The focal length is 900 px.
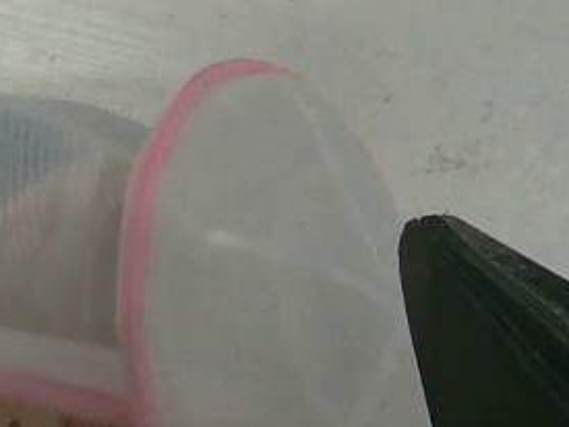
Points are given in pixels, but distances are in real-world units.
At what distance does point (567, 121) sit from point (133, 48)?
158 mm

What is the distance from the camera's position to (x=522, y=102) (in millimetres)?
330

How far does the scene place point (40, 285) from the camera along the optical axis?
207 mm

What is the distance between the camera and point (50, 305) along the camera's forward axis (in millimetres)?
206

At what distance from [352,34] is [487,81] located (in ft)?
0.17

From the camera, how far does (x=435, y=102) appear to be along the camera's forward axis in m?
0.32

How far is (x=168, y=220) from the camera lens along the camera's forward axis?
0.710 feet

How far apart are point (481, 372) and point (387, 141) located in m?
0.21

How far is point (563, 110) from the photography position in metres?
0.33

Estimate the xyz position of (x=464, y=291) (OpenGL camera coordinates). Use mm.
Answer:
(23, -10, -121)

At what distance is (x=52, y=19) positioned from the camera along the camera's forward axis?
290mm

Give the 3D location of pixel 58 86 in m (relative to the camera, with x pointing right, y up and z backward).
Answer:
(-0.075, 0.042, -0.291)

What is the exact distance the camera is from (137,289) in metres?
0.21

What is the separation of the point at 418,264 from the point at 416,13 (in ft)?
0.64

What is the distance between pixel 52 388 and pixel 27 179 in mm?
51

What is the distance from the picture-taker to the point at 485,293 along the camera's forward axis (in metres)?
0.11

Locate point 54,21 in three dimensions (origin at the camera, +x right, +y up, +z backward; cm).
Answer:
(-7.7, 6.4, -29.0)
